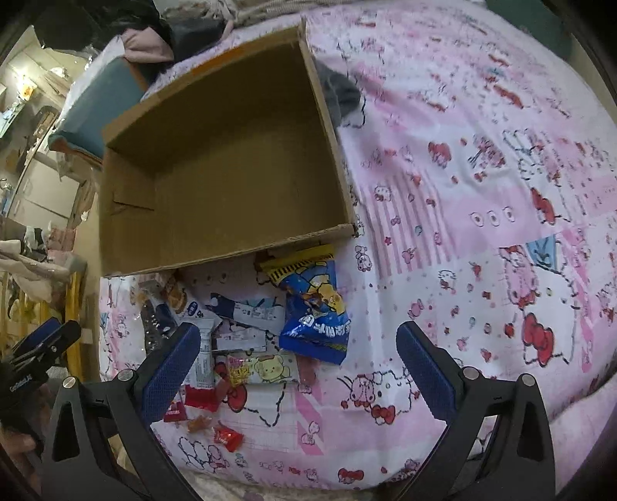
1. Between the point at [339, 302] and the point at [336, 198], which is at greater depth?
the point at [336, 198]
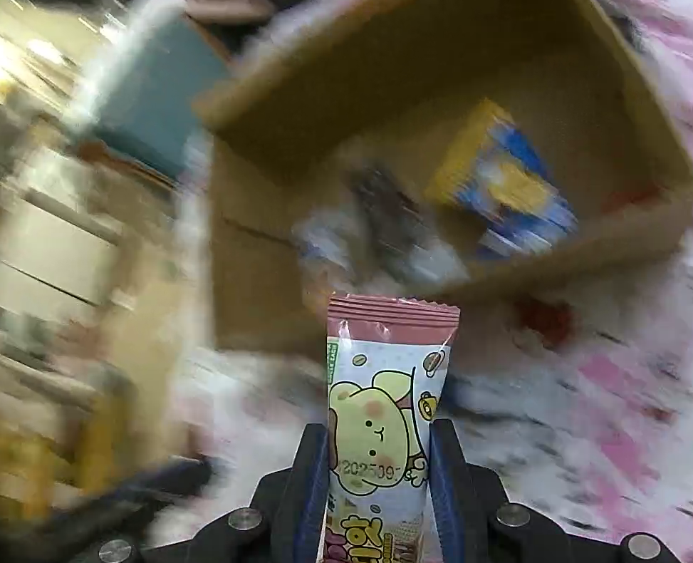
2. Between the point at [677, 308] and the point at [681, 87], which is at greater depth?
the point at [681, 87]
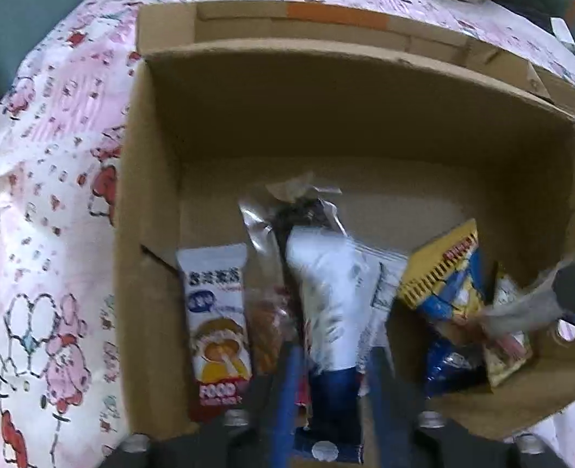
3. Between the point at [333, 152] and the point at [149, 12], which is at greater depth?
the point at [333, 152]
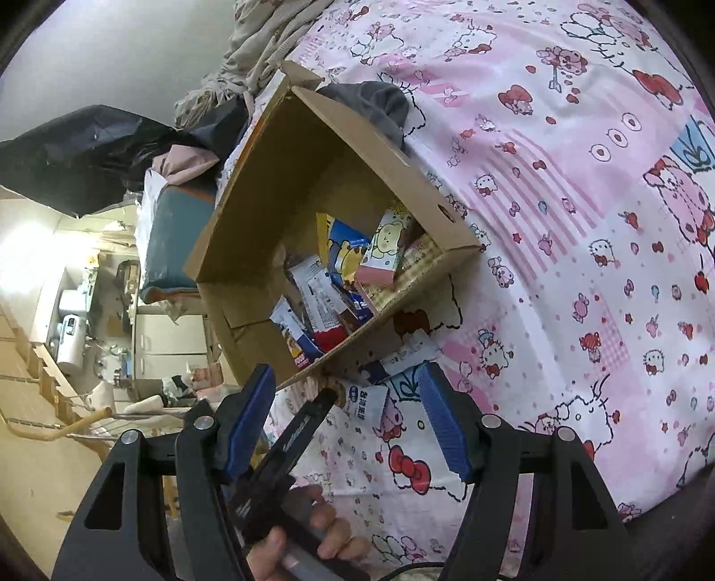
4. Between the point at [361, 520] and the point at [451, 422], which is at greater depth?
the point at [361, 520]
